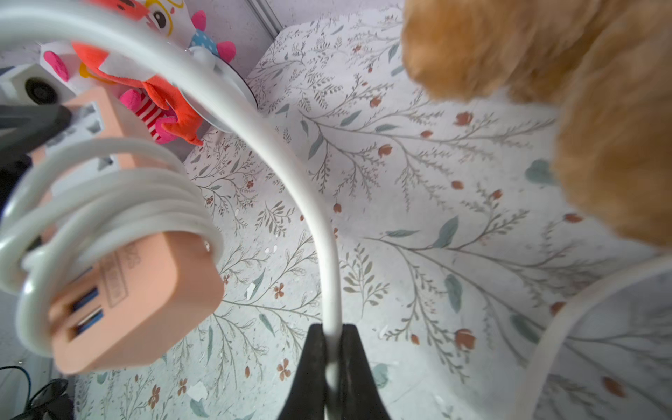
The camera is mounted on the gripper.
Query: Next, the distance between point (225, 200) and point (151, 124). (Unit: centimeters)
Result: About 23.5 centimeters
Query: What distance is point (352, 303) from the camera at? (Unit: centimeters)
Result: About 19.4 centimeters
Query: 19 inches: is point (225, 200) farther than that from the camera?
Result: No
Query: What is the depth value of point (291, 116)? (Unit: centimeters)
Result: About 37.2 centimeters
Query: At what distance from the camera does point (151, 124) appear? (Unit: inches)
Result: About 17.3 inches
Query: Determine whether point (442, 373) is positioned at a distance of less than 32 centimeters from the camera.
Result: Yes
